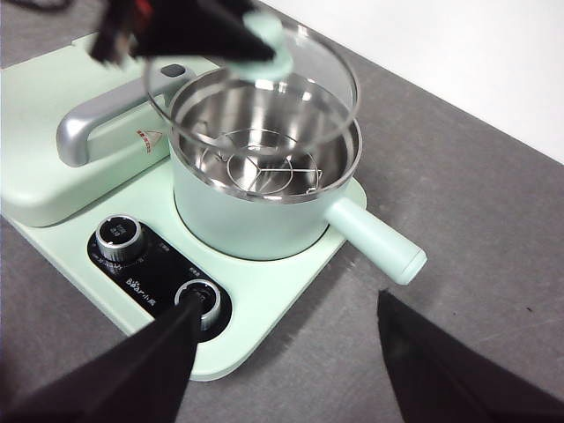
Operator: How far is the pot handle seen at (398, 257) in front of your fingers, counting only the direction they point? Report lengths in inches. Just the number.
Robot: 6.1
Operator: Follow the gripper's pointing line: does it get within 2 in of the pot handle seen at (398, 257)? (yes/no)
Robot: no
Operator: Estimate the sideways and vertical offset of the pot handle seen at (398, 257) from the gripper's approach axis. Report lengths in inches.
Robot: 3.1 to the right / 2.6 down
